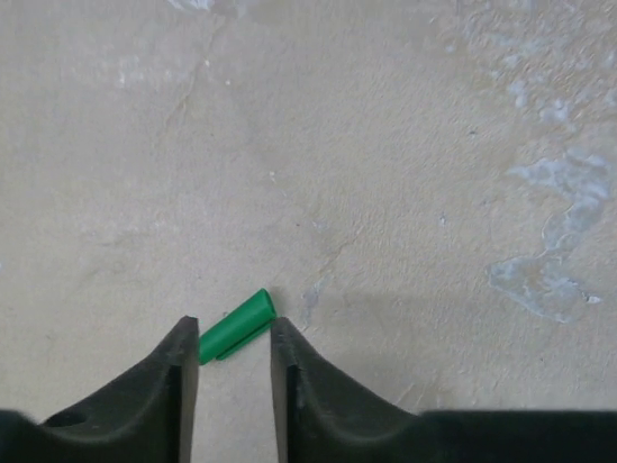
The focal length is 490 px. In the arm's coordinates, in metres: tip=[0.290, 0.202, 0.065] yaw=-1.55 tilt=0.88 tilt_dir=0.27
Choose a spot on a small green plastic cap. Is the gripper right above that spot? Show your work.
Small green plastic cap: at (239, 324)
Going straight down, the gripper lands at: (269, 309)
Offset right in the picture ≈ -0.012 m
Offset up in the picture ≈ -0.006 m
Picture right, in the arm's axes = (cos(yaw), sin(yaw)) = (cos(-1.55), sin(-1.55)) = (0.021, -1.000)
Picture up, in the arm's axes = (-sin(yaw), cos(yaw)) = (1.000, 0.021)
Move = offset right × picture right + offset up × picture up = -0.012 × (0.021, -1.000) + (-0.006) × (1.000, 0.021) = (-0.006, 0.012) m
Target = tip + move = (0.290, 0.202) + (-0.006, 0.012) = (0.284, 0.214) m
Length of the move = √((-0.006)² + 0.012²) = 0.013 m
Lined up (within 0.02 m)? 0.013 < 0.02, so yes
